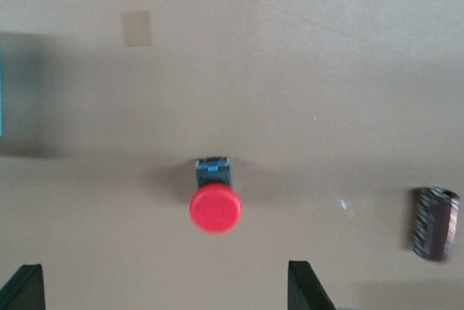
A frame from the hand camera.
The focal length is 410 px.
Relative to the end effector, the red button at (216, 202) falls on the right.
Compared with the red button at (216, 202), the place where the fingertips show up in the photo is lower.
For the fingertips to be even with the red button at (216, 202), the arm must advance 13.9 cm.
